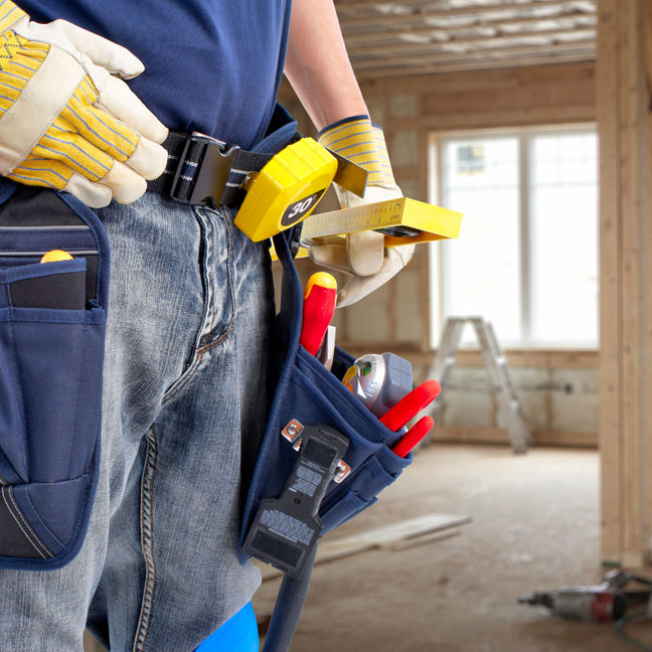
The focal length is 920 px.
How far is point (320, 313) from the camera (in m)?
0.939
